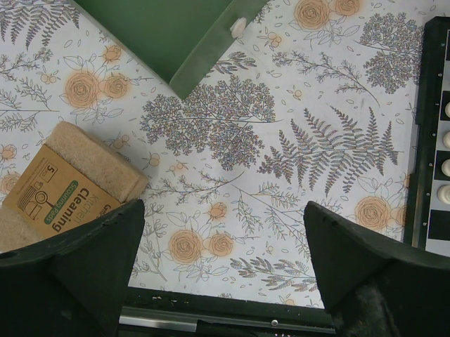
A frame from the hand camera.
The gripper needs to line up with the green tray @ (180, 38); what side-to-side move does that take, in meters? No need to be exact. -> 0.05 m to the left.
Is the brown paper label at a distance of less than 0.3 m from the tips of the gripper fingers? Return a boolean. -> True
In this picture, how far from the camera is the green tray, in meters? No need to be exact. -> About 0.31 m.
